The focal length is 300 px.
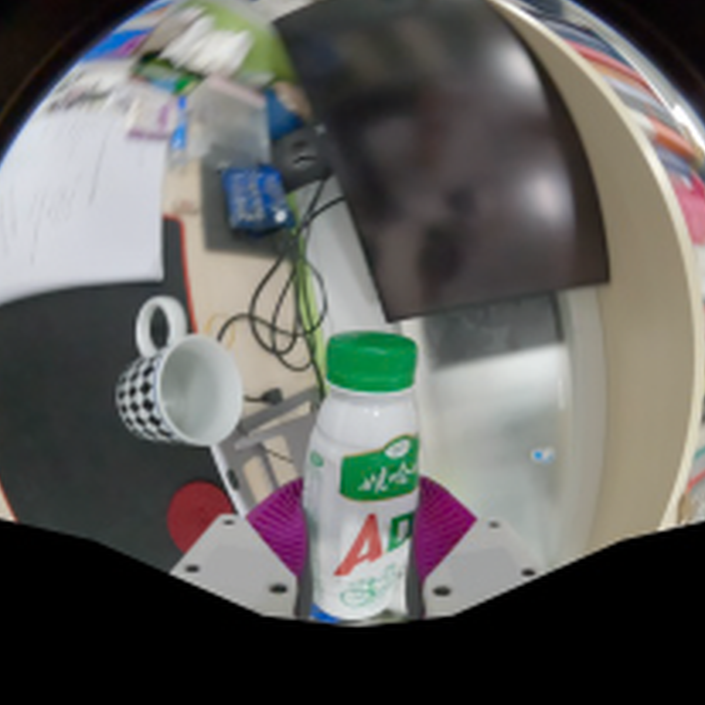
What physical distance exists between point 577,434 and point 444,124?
0.48 m

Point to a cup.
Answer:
[175,386]

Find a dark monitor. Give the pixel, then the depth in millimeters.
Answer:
(454, 131), 266 millimeters

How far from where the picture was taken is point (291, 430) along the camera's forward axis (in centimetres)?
35.3

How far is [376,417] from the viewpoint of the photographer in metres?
0.09

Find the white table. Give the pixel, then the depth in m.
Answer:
(522, 420), 0.405 m

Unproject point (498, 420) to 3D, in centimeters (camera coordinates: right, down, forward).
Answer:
(23.1, 10.7, 42.2)

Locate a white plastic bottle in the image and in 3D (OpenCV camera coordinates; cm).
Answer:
(366, 478), at (0.4, 4.2, 9.3)

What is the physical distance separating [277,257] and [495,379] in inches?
15.45

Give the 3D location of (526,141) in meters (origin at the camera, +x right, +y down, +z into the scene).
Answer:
(0.206, -0.255, 0.237)

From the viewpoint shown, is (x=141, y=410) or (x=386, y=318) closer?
(x=141, y=410)

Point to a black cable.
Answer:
(291, 301)

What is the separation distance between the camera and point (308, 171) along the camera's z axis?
0.40 m

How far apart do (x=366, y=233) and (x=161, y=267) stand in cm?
24.9

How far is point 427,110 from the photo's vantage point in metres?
0.27

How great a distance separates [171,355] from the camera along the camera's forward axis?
7.56 inches

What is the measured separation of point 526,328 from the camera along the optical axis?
0.39 metres

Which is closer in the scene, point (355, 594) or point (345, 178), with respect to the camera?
point (355, 594)

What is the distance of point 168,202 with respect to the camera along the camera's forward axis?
10.38 inches

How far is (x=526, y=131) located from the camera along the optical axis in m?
0.23

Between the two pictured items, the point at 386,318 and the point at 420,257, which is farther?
the point at 386,318

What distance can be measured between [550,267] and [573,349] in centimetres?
14.0
